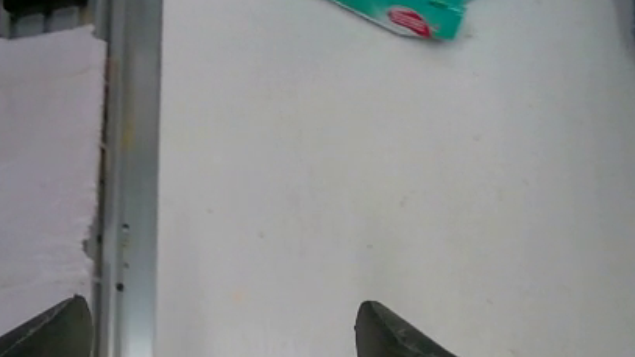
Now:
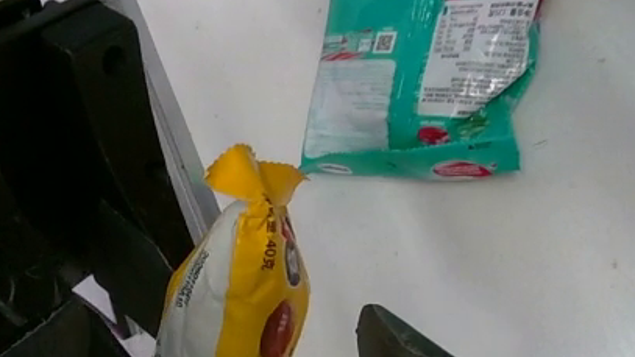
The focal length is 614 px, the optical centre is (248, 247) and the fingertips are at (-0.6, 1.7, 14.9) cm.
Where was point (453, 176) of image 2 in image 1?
[397, 25]
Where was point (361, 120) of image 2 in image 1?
out of view
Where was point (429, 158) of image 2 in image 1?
out of view
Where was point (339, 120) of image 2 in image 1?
out of view
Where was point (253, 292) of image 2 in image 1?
out of view
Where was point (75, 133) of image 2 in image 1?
out of view
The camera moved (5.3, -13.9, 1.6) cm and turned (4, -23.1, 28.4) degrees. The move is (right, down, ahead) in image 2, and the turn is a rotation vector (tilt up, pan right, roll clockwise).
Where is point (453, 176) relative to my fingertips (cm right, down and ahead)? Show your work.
Same point in image 1: (397, 25)
Lens distortion: small
Corrected for the turn = (397, 25) rotated by (-4, 23.1, -28.4) degrees = (541, -73)
Parallax in y = -73 − 176 = -249 px
Pixels from centre = -73 − 247 = -320 px
Depth = (focal length × move down − pixels from centre × move ahead) / parallax = (614 × (-13.9) − (-320) × 1.6) / (-249) = (-8534.6 − (-512)) / (-249) = -8022.6 / (-249) = 32.2 cm
Right of the camera = (x − centre x) × depth / focal length = (453 − 248) × 32.2 / 614 = 10.8 cm
Down from the camera = (y − centre y) × depth / focal length = (176 − 247) × 32.2 / 614 = -3.7 cm
Offset = (right, down, depth) − fingertips = (10.8, -3.7, 32.2) − (-0.6, 1.7, 14.9) = (11.4, -5.4, 17.3) cm
Is that point where the fingertips would close? no
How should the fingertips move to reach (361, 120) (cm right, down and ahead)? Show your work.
Same point in image 1: out of view, so can't triangulate
Depth ≈ 34.3 cm
Right of the camera = (x − centre x) × depth / focal length = (361 − 248) × 34.3 / 614 = 6.3 cm
Down from the camera = (y − centre y) × depth / focal length = (120 − 247) × 34.3 / 614 = -7.1 cm
Offset = (right, down, depth) − fingertips = (6.3, -7.1, 34.3) − (-0.6, 1.7, 14.9) = (6.9, -8.8, 19.4) cm
Is that point where the fingertips would close? no
